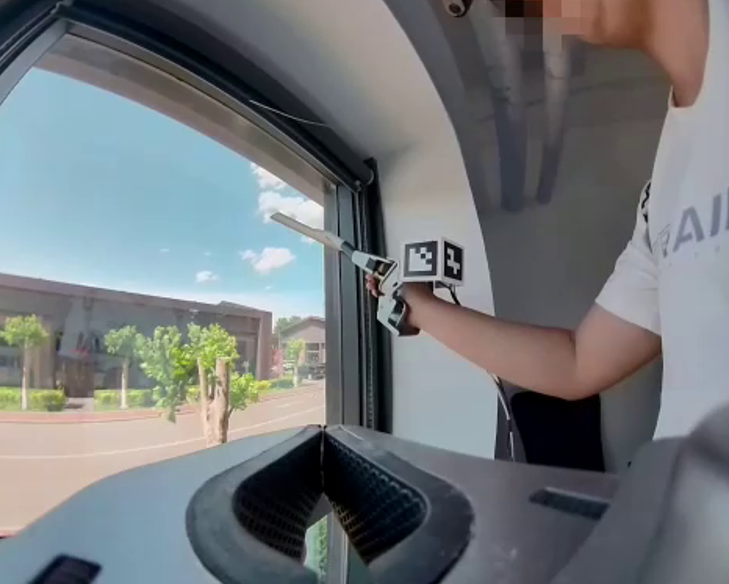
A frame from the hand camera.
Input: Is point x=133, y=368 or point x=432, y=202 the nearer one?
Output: point x=133, y=368
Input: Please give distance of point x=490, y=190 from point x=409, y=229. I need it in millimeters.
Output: 1006 mm
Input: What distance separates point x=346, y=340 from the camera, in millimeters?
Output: 611 mm
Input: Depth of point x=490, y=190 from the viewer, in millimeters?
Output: 1319 mm
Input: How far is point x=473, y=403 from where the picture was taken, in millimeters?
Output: 503 mm
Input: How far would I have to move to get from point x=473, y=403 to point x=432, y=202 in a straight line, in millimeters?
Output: 514 mm
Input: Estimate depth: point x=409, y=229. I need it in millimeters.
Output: 658 mm
